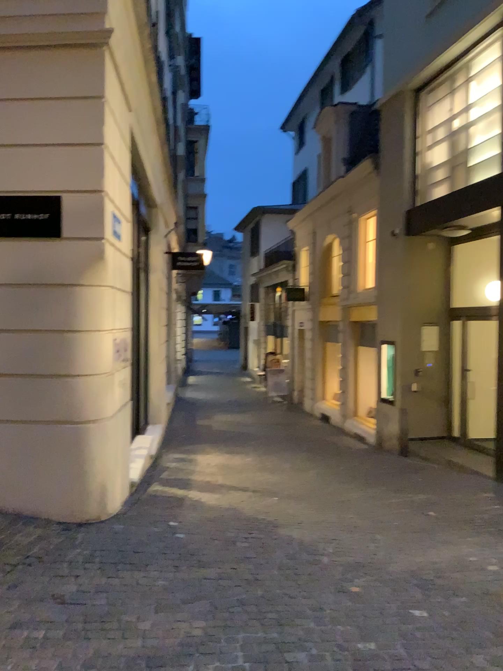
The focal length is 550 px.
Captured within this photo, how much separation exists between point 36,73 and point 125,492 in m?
3.65

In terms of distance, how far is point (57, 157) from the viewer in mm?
4562

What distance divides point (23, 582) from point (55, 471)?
1.29 metres

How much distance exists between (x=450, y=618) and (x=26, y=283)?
3.90m

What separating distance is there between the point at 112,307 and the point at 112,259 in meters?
0.40

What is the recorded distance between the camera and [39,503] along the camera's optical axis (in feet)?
15.1

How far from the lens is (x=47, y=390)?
4.61 metres

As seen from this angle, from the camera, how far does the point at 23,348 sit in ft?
15.2

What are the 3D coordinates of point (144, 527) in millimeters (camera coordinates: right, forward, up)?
(-841, 4387, -1571)

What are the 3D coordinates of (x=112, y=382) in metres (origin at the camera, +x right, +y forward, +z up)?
(-1.18, 4.75, -0.47)

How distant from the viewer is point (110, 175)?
180 inches

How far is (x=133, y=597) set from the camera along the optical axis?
3.25 m

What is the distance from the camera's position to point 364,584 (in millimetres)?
3613

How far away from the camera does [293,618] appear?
309 centimetres

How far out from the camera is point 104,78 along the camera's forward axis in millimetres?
4551

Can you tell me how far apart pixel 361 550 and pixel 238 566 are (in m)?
1.08

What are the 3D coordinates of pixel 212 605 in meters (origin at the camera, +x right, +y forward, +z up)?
(-0.22, 3.22, -1.61)
